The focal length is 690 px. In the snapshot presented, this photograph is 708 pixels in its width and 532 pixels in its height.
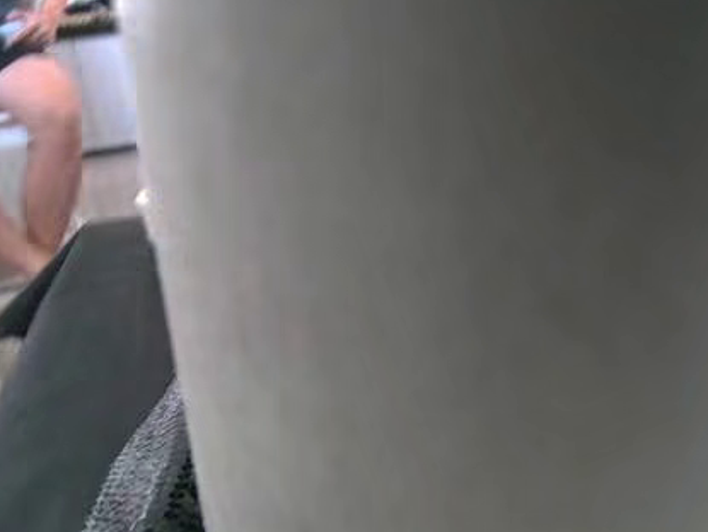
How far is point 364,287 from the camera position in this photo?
0.155ft

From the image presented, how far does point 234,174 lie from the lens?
0.049 meters

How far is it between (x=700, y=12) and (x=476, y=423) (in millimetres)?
30

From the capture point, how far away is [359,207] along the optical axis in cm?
4.5

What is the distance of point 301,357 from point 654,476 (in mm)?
28

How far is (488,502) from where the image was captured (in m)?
0.053

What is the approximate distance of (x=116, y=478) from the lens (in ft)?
0.215

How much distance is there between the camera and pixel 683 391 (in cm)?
5.0

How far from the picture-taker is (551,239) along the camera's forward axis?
4.4 cm

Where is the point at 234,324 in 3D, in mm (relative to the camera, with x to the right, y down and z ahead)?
(-9, 5, 54)

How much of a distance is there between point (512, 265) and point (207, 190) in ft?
0.074

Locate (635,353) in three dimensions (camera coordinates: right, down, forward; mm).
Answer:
(19, 6, 47)

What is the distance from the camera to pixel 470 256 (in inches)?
1.77

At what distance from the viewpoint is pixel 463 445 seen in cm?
5.1

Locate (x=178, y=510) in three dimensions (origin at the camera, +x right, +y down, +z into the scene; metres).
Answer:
(-0.016, 0.022, 0.063)

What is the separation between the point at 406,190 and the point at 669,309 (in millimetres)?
20

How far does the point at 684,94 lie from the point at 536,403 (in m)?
0.023
